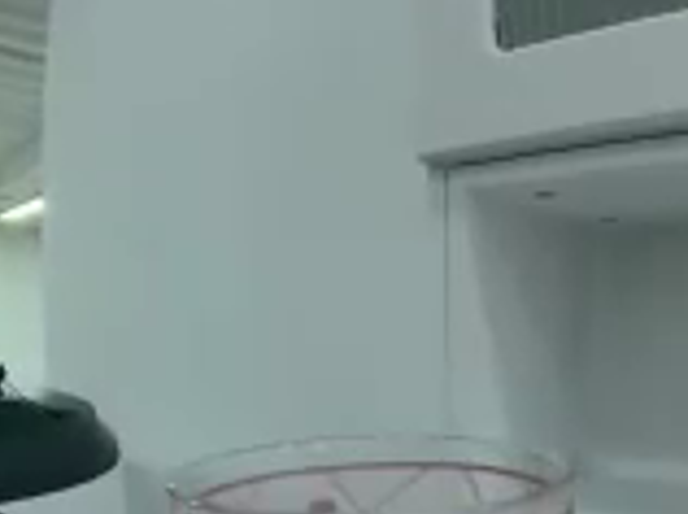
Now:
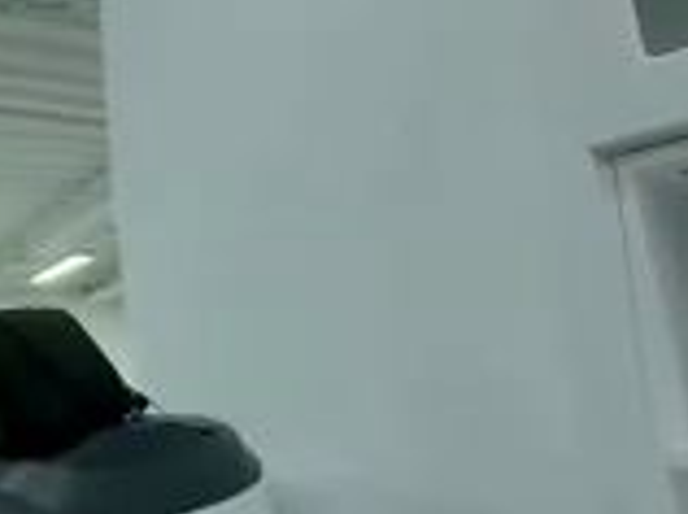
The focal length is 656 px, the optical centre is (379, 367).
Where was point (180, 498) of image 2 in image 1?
[16, 482]
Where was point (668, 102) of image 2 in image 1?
[523, 109]
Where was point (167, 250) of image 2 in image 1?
[80, 210]
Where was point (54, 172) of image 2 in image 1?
[21, 109]
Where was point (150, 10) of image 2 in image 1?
out of view
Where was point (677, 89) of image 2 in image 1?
[535, 93]
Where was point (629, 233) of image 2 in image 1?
[454, 261]
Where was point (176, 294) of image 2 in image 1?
[83, 257]
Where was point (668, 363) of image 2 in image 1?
[490, 426]
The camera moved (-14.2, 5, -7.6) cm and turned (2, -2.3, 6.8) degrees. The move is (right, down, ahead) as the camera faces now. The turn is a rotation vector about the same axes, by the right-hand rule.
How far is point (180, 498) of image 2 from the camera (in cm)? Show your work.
In image 1: (16, 482)
Lens distortion: too large to triangulate
Depth ≈ 84.3 cm
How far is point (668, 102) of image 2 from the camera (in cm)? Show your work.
In image 1: (523, 109)
Lens distortion: too large to triangulate
Depth ≈ 46.3 cm
